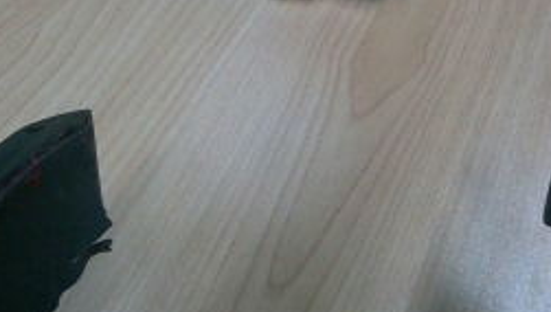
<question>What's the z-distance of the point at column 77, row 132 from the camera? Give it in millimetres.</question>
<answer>82 millimetres.</answer>
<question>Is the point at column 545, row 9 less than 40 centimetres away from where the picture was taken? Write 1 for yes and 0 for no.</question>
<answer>1</answer>
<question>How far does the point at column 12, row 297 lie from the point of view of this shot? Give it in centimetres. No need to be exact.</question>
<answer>7 centimetres.</answer>
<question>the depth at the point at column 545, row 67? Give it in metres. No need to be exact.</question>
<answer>0.15 metres.</answer>
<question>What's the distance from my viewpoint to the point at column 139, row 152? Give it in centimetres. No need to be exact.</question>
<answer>15 centimetres.</answer>
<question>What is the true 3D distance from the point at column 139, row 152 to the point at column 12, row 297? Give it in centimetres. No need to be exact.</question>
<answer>9 centimetres.</answer>
